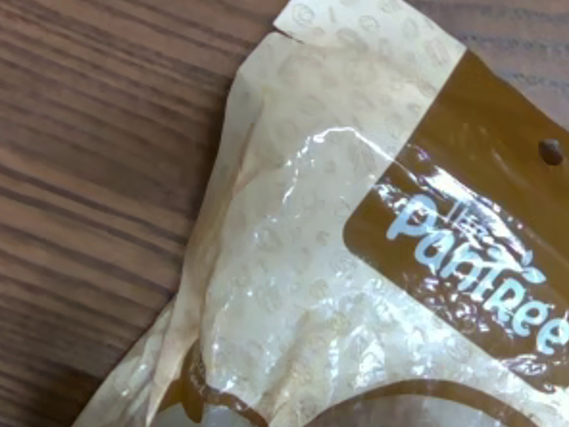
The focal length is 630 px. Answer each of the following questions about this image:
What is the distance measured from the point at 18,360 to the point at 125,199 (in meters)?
0.053

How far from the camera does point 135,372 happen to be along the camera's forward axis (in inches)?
6.72

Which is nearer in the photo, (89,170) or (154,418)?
(154,418)

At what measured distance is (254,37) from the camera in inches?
7.08

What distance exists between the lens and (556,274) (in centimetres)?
14.7

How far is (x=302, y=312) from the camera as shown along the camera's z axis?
147 mm

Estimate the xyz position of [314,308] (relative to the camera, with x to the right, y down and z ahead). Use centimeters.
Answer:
(0.7, 2.3, 14.7)

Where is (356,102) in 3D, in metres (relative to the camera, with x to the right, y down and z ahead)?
(0.017, -0.026, 0.150)

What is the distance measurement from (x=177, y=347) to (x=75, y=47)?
0.087 m

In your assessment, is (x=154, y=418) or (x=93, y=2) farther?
(x=93, y=2)

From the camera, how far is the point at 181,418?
0.149m

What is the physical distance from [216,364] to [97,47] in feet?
0.310

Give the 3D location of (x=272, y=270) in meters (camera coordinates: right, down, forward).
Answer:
(-0.003, 0.013, 0.147)

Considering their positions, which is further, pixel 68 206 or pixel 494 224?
pixel 68 206

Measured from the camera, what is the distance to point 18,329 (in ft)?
0.585

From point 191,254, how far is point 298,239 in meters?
0.037

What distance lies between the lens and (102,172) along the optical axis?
0.180 m

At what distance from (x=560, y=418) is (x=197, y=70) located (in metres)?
0.134

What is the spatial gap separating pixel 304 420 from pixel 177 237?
64 mm

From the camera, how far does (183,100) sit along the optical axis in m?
0.180

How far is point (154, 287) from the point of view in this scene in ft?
0.583
